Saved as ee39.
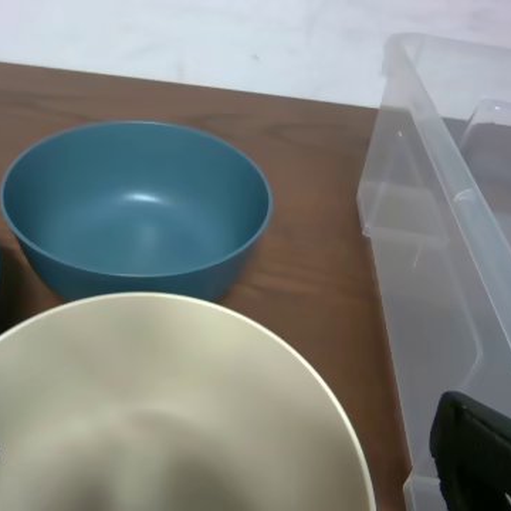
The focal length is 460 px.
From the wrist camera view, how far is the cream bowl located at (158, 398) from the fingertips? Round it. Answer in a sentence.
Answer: I estimate 14 centimeters.
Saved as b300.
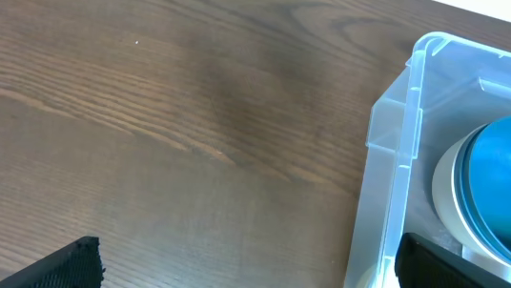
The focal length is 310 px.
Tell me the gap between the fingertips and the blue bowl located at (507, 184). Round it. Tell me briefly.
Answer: 43 centimeters.
